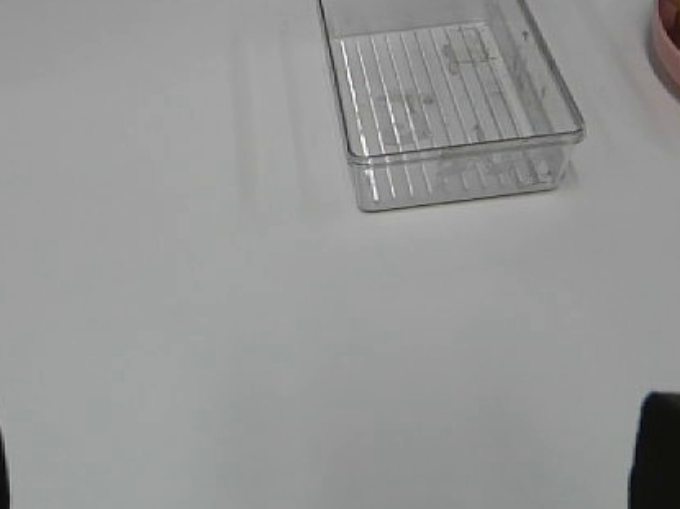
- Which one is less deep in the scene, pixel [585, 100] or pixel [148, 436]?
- Pixel [148, 436]
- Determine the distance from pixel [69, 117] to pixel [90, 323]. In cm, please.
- 17.7 cm
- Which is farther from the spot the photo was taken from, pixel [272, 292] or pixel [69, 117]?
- Pixel [69, 117]
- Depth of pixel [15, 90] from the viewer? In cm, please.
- 56.4 cm
